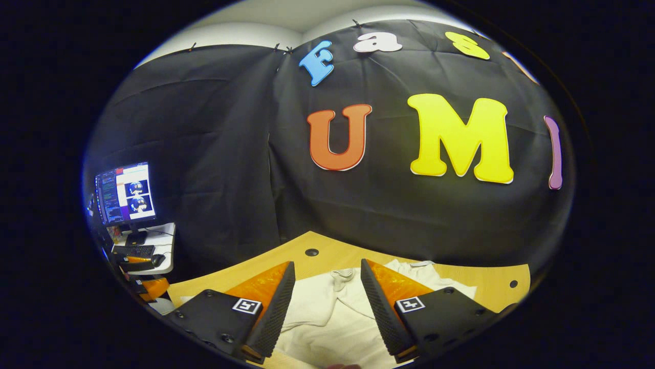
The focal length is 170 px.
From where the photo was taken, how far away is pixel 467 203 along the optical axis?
0.38 meters

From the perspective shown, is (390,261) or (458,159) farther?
(390,261)

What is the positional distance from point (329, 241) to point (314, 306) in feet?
1.37

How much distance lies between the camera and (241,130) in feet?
2.47

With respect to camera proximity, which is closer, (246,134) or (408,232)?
(408,232)

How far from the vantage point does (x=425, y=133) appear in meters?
0.44

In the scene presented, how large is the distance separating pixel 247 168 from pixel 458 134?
963 millimetres

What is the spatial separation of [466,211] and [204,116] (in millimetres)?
1346

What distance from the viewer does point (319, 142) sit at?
2.353ft

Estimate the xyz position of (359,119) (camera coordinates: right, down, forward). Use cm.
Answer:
(12.2, -30.7, 58.0)

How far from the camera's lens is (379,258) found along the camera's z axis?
571 millimetres

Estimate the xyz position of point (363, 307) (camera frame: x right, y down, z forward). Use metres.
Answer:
(0.092, 0.355, 0.319)

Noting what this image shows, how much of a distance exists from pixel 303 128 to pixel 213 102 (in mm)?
613

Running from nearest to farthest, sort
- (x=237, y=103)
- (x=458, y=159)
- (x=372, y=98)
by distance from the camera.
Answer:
1. (x=458, y=159)
2. (x=372, y=98)
3. (x=237, y=103)

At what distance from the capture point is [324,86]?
643 mm

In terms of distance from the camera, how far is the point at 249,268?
18.94 inches

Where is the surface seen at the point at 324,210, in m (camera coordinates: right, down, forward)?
(-0.019, 0.117, 0.763)

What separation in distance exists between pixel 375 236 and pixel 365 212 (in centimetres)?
12.3

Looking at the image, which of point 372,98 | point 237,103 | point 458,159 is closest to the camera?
point 458,159

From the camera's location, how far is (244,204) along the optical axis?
825 mm

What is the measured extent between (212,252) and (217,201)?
1.487ft

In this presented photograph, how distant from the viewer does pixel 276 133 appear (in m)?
0.84

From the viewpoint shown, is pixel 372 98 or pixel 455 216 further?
pixel 372 98
